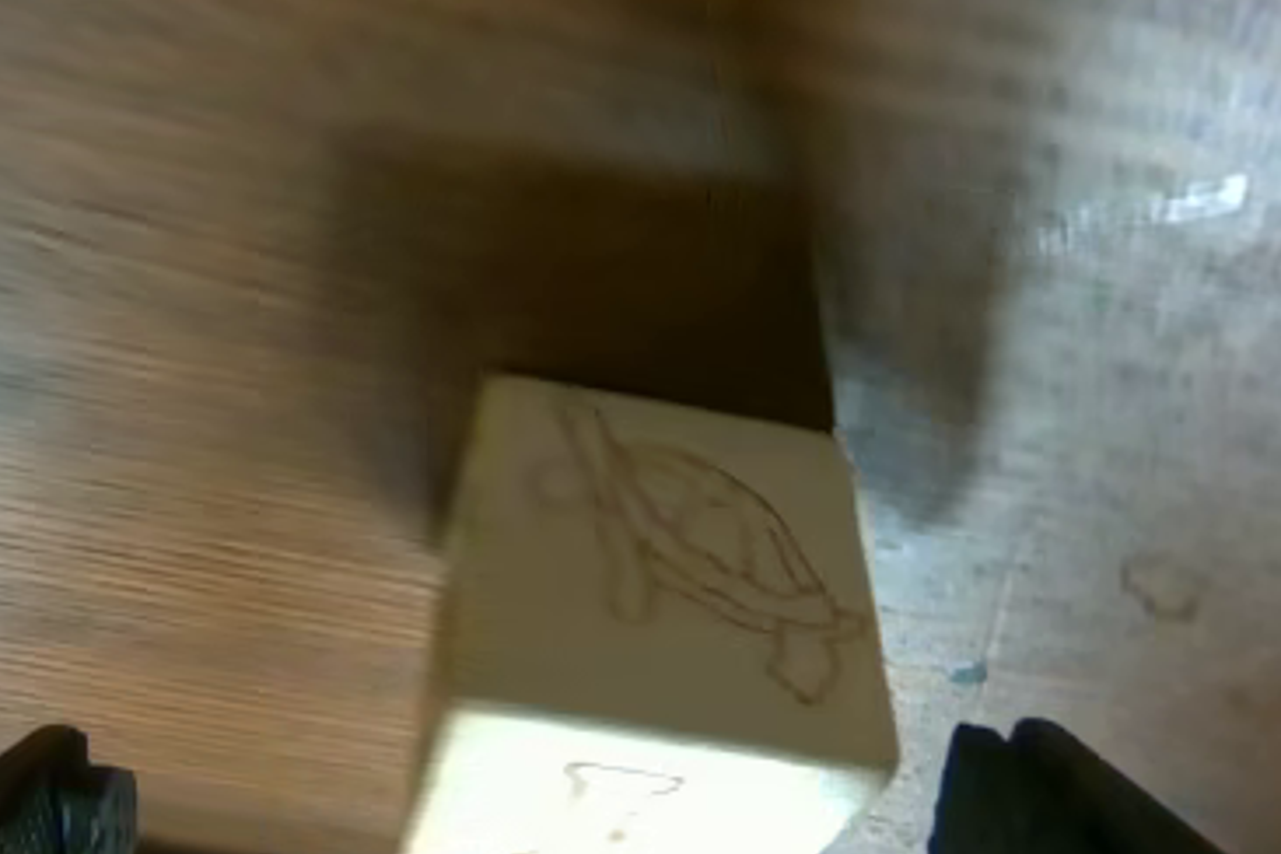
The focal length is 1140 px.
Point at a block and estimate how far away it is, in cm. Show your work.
Location: (659, 750)
Edge pixels: (443, 619), (886, 686)
Size in pixels = sqrt((886 - 443)^2 + (686 - 619)^2) = 448 px
Actual size ≈ 3.0 cm
Depth = focal length * actual size / size in pixels = 1140 * 3.0 / 448 = 7.6 cm
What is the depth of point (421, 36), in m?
0.07
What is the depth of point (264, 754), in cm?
14.5
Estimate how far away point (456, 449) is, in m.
0.10
